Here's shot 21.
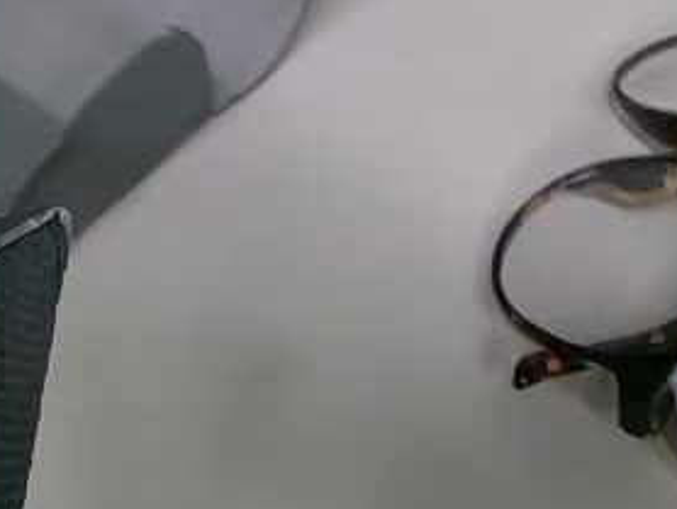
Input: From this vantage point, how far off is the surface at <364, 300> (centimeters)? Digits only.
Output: 19
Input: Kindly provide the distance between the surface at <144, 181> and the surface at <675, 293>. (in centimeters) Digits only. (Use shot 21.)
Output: 11
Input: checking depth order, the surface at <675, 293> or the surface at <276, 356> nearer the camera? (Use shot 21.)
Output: surface at <276, 356>
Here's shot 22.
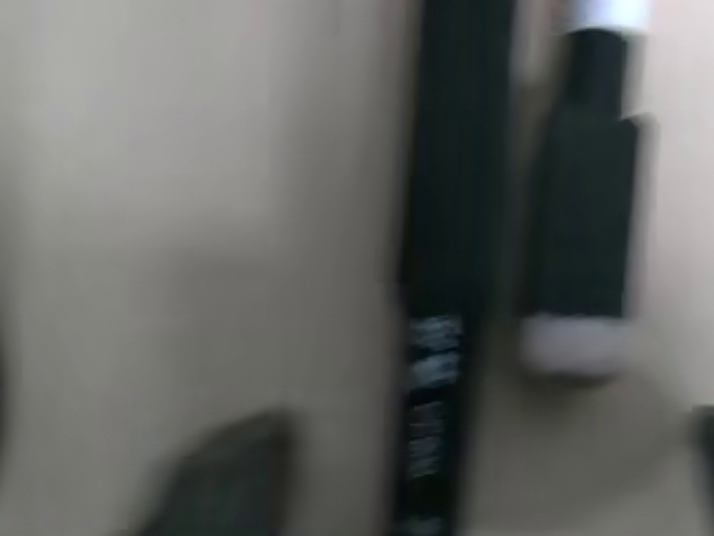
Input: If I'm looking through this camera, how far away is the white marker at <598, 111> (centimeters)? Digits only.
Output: 10
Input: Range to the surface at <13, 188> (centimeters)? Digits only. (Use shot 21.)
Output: 15
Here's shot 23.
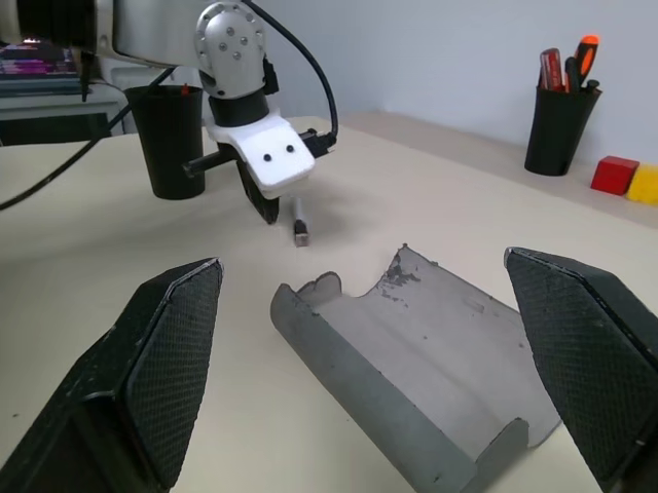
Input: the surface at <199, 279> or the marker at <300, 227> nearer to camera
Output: surface at <199, 279>
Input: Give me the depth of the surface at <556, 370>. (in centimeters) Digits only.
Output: 8
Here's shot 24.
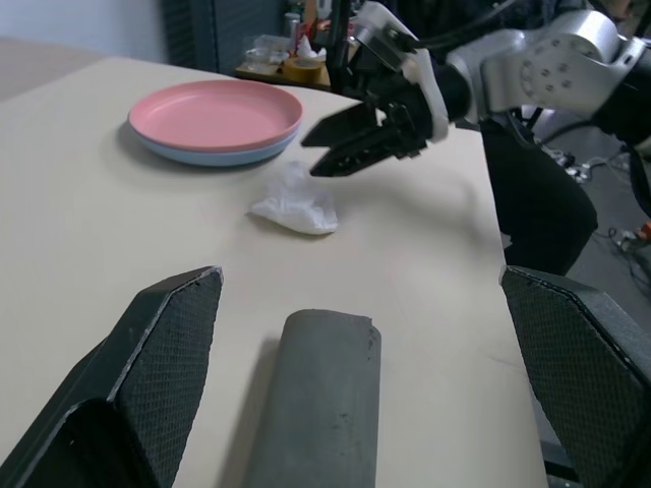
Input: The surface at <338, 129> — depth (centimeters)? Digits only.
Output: 37
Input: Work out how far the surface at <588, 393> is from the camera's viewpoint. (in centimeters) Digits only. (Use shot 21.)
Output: 19
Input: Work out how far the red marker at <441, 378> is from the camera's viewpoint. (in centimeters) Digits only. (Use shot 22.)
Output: 10
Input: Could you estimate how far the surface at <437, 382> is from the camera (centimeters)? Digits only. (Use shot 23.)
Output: 24
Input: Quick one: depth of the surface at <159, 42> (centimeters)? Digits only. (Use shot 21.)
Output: 17
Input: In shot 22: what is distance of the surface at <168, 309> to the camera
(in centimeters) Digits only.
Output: 11
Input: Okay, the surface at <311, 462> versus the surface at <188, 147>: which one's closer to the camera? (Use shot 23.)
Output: surface at <311, 462>
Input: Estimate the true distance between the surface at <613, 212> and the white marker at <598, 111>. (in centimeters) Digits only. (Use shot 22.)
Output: 1
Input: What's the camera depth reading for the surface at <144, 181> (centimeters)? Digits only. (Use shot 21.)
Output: 20
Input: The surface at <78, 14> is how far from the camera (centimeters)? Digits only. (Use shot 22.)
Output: 11
